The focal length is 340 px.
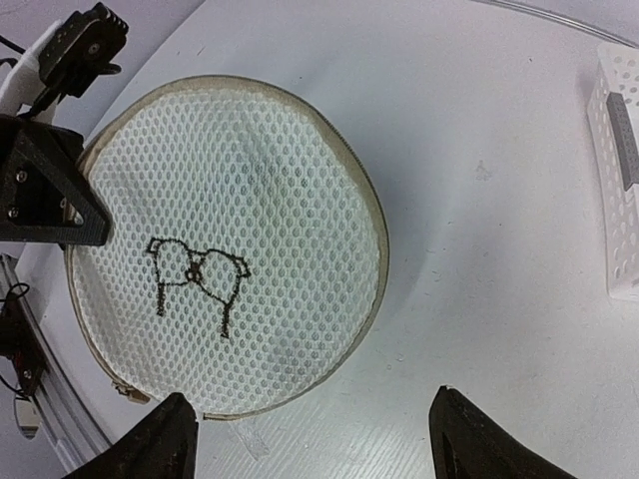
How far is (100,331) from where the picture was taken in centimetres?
14.9

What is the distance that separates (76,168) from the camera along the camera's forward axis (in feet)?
0.49

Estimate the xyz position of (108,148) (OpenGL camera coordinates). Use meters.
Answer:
(-0.102, 0.046, -0.146)

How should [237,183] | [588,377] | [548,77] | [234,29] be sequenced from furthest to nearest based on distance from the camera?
[234,29]
[548,77]
[588,377]
[237,183]

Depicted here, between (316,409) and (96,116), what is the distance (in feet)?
2.07

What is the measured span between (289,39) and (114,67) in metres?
0.32

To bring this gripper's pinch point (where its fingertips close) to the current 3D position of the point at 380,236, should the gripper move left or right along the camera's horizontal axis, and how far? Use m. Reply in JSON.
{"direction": "right", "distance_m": 0.026}

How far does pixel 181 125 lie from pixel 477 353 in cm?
24.0

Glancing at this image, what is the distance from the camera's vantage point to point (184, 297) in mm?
147

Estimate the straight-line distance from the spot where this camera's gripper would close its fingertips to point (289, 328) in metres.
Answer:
0.05

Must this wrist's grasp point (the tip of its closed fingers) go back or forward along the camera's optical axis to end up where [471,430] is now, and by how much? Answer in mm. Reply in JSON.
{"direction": "back", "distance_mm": 25}

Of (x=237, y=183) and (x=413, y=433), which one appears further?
(x=413, y=433)

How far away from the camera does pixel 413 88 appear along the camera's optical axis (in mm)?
326

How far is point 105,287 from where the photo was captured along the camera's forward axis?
152mm

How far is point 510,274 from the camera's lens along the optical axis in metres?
0.23

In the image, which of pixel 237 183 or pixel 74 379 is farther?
pixel 74 379

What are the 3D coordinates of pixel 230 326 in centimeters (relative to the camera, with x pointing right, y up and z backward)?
(-3.6, -3.7, -14.3)

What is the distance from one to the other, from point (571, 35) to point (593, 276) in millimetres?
311

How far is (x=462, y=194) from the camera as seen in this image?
0.27 meters

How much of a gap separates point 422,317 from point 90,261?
225 millimetres

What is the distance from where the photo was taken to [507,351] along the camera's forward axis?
0.707 feet

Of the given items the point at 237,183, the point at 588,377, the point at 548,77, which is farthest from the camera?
the point at 548,77

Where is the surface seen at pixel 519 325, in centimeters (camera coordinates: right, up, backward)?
(15.4, -6.4, -21.9)

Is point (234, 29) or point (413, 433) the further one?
point (234, 29)

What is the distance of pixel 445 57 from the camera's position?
329 millimetres

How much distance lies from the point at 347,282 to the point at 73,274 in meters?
0.14

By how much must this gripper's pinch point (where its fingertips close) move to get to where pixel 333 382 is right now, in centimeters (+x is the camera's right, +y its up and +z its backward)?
(1.6, -5.9, -15.6)
